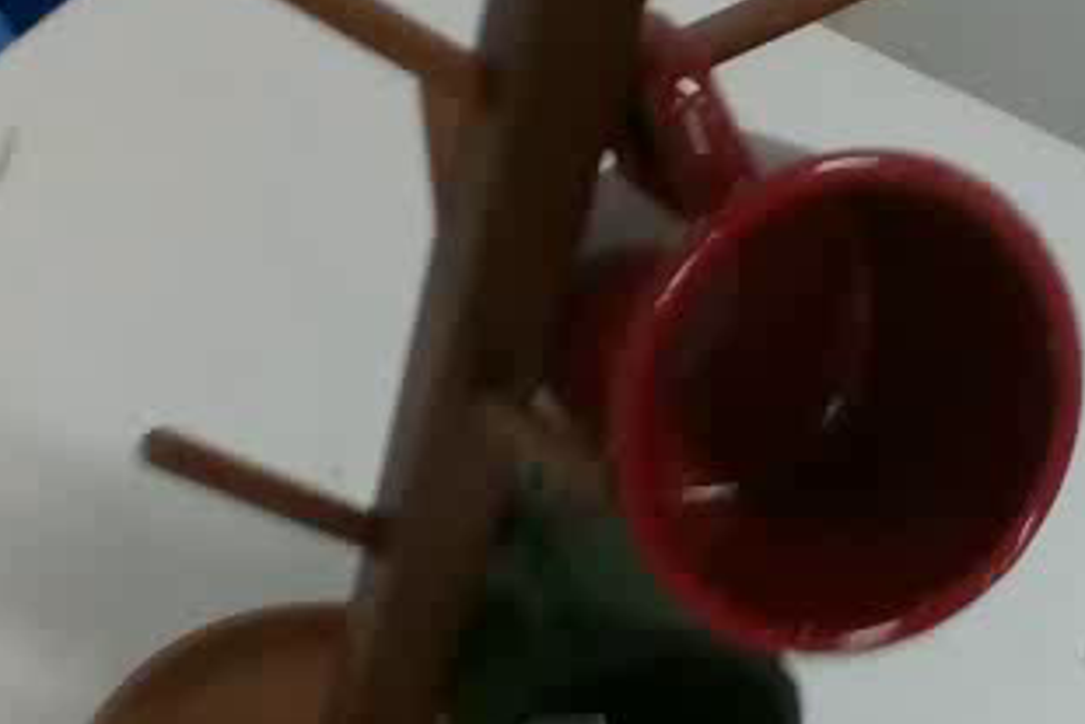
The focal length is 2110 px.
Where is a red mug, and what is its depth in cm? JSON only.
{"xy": [831, 393], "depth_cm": 46.7}
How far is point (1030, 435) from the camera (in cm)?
41.5
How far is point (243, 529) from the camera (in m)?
0.638
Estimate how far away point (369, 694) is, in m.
0.509
